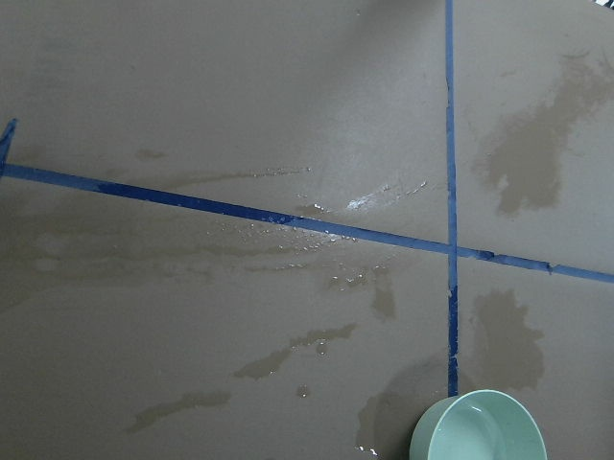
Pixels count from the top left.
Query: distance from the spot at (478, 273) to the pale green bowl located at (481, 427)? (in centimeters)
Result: Around 14.4 cm, point to point.
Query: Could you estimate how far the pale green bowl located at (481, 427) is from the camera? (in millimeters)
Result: I'd estimate 405 mm.
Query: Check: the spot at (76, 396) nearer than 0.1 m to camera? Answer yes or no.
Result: no
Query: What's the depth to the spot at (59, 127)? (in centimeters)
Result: Around 34.4 cm.
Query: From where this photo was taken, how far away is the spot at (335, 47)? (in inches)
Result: Close to 17.7 in.
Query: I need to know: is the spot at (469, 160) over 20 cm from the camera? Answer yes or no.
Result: yes
